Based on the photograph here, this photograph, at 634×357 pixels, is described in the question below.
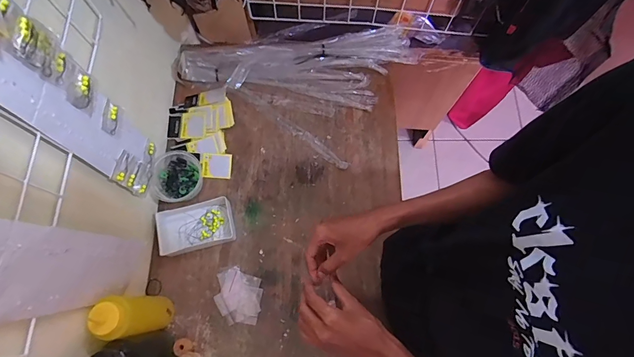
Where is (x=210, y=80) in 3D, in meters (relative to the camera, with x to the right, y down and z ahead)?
(-0.236, -0.216, 0.799)

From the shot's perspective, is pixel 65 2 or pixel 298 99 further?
pixel 298 99

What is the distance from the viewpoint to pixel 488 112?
5.103 ft

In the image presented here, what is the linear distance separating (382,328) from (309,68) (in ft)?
1.814

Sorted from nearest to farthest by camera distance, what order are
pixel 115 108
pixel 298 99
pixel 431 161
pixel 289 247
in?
pixel 115 108
pixel 289 247
pixel 298 99
pixel 431 161

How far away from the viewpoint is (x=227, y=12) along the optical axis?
2.816 ft

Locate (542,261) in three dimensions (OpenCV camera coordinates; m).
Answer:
(0.186, 0.068, 0.298)

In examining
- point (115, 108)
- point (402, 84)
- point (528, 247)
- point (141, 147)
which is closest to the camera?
point (528, 247)

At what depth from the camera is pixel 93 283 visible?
491mm

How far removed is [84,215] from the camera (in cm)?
52.8

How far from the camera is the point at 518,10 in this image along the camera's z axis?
0.774 m

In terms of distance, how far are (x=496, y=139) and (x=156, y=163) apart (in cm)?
136.4

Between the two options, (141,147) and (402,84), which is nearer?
(141,147)

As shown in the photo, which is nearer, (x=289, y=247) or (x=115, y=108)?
(x=115, y=108)

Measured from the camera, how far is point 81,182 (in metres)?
0.513

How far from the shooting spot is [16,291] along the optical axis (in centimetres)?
36.5

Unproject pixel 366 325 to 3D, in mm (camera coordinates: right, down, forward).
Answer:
(67, 197, 484)

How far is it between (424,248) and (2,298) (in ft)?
1.636

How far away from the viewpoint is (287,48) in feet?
2.573

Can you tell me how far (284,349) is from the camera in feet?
2.135

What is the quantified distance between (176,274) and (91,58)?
400mm

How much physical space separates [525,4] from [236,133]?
26.17 inches

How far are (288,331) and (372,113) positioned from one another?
18.62 inches
